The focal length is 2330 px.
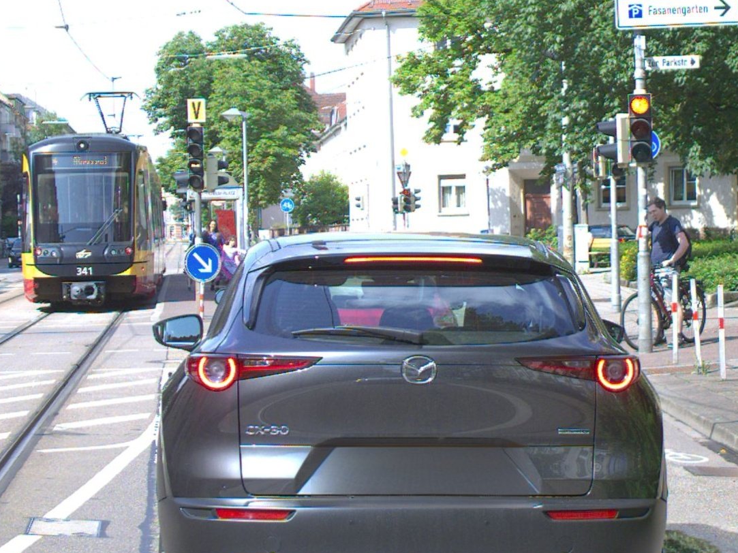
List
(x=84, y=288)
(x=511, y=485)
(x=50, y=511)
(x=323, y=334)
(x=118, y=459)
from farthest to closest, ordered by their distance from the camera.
1. (x=84, y=288)
2. (x=118, y=459)
3. (x=50, y=511)
4. (x=323, y=334)
5. (x=511, y=485)

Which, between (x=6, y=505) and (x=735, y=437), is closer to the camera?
(x=6, y=505)

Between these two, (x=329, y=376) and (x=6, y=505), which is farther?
(x=6, y=505)

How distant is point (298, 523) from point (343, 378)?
0.51 m

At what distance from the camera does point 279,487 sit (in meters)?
7.69

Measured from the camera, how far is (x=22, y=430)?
59.0 feet

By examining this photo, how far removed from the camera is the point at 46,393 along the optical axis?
71.2ft

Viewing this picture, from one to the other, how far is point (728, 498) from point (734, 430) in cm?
393

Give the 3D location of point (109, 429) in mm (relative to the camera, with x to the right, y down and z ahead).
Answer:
(-2000, 1171, 17966)

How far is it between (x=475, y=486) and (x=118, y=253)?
3736cm

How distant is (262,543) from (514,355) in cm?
104

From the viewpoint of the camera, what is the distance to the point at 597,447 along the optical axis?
25.5 feet

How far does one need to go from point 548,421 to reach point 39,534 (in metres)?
4.72

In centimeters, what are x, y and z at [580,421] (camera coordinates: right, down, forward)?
(69, 47, 768)

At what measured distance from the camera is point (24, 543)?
11.4 metres

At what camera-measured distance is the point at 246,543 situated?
7644mm

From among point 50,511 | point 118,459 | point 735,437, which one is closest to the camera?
point 50,511

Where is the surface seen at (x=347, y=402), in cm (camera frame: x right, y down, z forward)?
(-7, 41, 768)

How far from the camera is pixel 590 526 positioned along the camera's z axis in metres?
7.67

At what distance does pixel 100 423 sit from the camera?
1856 centimetres

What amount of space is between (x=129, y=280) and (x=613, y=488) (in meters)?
38.3

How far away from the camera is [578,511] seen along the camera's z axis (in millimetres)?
7679
